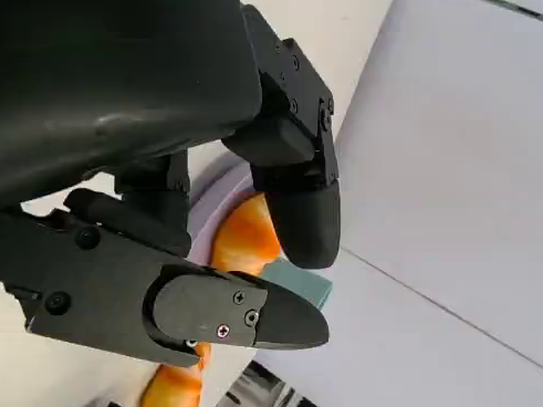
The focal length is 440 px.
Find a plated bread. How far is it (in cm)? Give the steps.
Position in the image: (240, 237)
Edges: (224, 217), (269, 262)
Apparent span = √((269 - 224)² + (262 - 217)²) = 64 px
True span ≈ 5.9 cm
Depth = focal length · true span / apparent span = 440 · 5.9 / 64 = 40.6 cm
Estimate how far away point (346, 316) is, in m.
0.795
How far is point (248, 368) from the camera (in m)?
1.742
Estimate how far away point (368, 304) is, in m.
0.757
